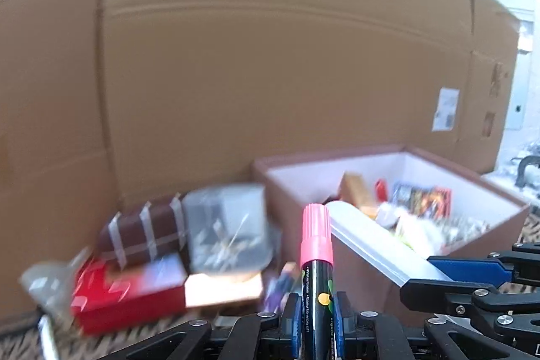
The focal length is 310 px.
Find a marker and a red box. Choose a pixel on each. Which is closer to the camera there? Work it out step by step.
Marker: at (317, 247), depth ≈ 16.7 cm
Red box: at (110, 300), depth ≈ 27.5 cm
Depths: 16.7 < 27.5
Closer: marker
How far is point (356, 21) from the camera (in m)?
0.384
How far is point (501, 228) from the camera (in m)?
0.316
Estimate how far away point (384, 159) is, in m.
0.541
